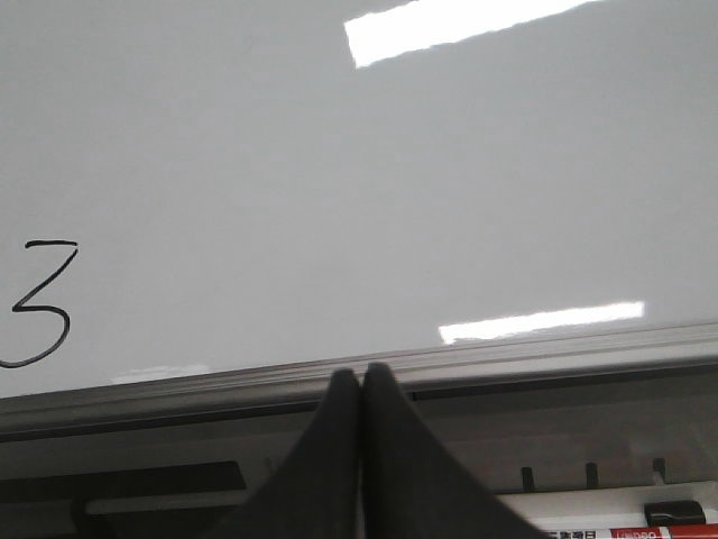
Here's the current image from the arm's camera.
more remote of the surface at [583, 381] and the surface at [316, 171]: The surface at [316, 171]
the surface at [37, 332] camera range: 349 mm
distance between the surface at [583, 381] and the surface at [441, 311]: 78 mm
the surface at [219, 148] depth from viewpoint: 339 mm
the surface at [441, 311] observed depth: 294 mm
